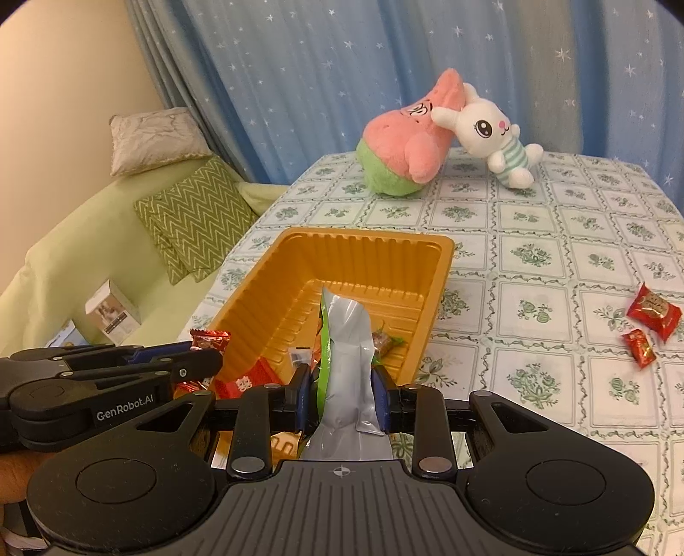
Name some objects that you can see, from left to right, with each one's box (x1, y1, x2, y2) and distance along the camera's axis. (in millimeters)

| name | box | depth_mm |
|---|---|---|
| white tissue box | [85, 280, 140, 345] | 921 |
| beige pillow | [110, 107, 212, 177] | 1004 |
| green zigzag pillow | [136, 157, 257, 282] | 1107 |
| red snack packet | [189, 329, 230, 355] | 216 |
| orange plastic bin | [211, 228, 454, 384] | 359 |
| red snack packet | [212, 357, 282, 399] | 309 |
| pink plush toy | [357, 68, 465, 196] | 436 |
| white bunny plush toy | [431, 83, 543, 189] | 401 |

